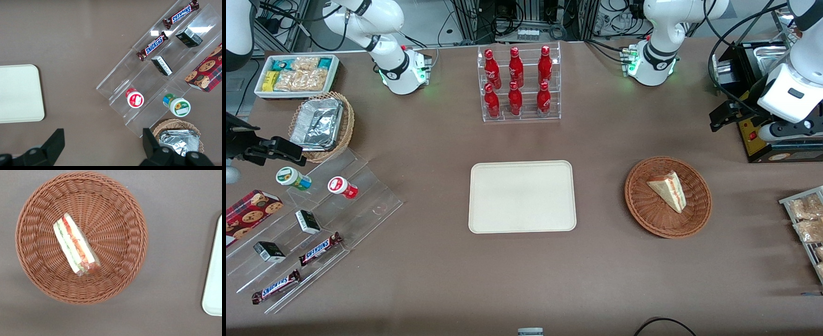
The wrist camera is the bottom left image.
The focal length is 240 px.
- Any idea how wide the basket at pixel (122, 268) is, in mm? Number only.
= 293
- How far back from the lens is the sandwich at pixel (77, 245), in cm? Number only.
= 49.1
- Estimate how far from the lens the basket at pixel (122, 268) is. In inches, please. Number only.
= 22.4
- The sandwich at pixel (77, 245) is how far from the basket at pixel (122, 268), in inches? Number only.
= 5.5
